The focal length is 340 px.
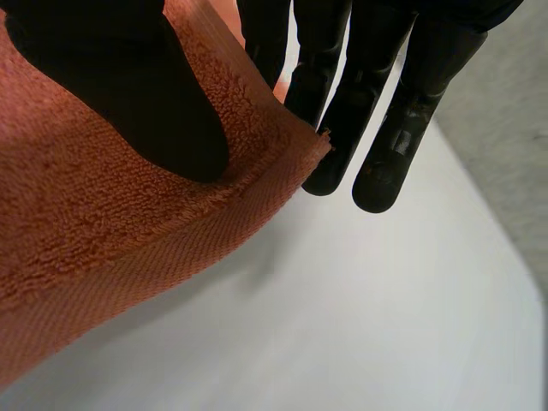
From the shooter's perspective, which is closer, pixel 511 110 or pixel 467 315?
pixel 467 315

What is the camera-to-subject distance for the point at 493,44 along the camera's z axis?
1.624ft

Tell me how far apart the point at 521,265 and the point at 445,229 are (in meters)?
0.26

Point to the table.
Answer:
(342,325)

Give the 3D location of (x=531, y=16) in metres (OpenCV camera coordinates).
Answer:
(0.359, -0.257, 0.462)

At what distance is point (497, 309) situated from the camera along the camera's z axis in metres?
0.39

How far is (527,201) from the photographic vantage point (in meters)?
0.53

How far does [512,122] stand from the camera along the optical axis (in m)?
0.51

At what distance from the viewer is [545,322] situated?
1.604ft

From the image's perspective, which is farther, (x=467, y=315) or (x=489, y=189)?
(x=489, y=189)

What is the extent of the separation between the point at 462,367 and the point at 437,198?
7.92 inches

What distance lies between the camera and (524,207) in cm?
53.4

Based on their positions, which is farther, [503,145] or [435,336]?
[503,145]

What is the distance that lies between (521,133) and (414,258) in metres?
0.35

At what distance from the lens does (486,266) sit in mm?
427

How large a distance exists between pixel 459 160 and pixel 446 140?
1.77 inches

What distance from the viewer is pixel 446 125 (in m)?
0.57

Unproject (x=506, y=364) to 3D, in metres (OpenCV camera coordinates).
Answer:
(0.244, 0.168, 0.346)
